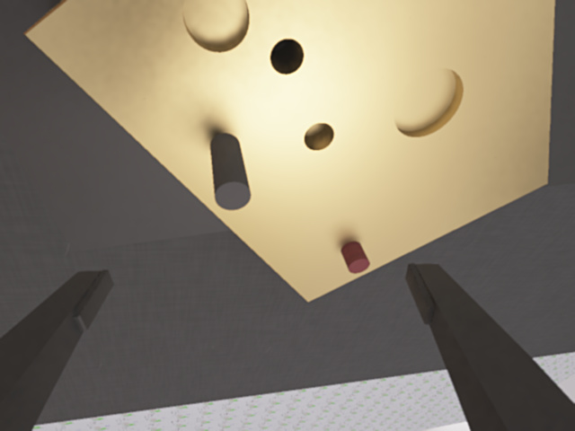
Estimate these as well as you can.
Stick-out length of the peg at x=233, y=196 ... 4 cm
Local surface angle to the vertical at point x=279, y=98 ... 90°
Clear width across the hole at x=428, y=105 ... 3 cm
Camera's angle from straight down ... 44°
